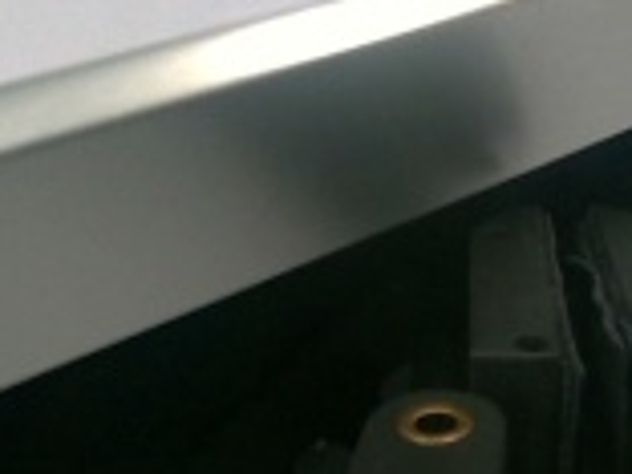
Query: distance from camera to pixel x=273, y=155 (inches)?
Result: About 3.3 in.
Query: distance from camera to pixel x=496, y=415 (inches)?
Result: About 2.7 in.
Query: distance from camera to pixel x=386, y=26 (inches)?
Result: About 3.1 in.
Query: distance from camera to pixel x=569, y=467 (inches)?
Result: About 3.0 in.
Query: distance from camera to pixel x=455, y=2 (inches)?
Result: About 3.2 in.
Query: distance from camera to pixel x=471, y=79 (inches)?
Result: About 3.5 in.
